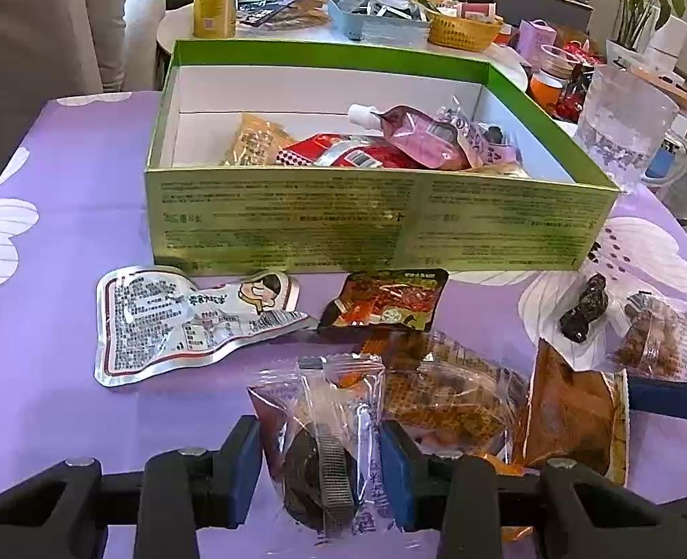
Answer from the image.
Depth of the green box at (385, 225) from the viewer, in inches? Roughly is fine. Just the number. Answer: 11
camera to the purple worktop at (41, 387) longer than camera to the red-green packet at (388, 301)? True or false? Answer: False.
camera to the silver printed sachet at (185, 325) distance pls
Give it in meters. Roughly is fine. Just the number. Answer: 0.23
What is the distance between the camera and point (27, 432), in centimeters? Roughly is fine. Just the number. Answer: 19
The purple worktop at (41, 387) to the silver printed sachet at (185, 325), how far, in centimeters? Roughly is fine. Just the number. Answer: 8
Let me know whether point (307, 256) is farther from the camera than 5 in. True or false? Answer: True.
